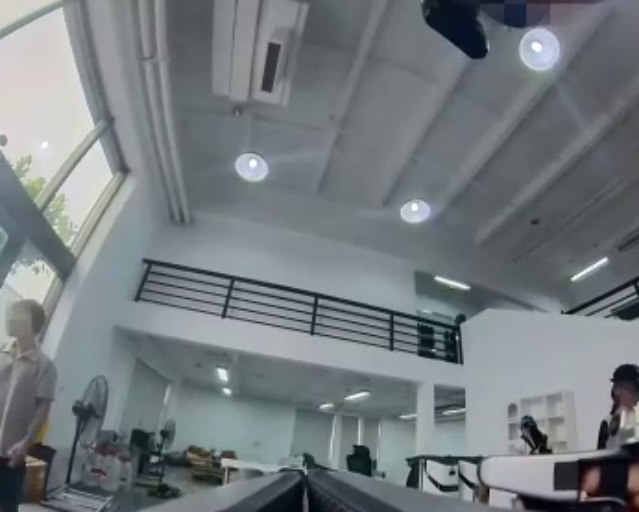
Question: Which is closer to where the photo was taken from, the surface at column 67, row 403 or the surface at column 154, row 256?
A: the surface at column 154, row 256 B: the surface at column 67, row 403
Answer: B: the surface at column 67, row 403

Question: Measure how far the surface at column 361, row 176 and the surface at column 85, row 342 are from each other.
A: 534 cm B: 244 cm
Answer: A: 534 cm

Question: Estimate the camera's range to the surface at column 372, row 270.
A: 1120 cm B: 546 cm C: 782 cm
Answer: B: 546 cm

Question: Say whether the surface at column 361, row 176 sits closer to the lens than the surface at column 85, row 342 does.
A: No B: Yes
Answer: A: No

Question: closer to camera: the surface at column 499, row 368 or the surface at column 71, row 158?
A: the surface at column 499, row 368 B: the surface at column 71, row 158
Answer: B: the surface at column 71, row 158

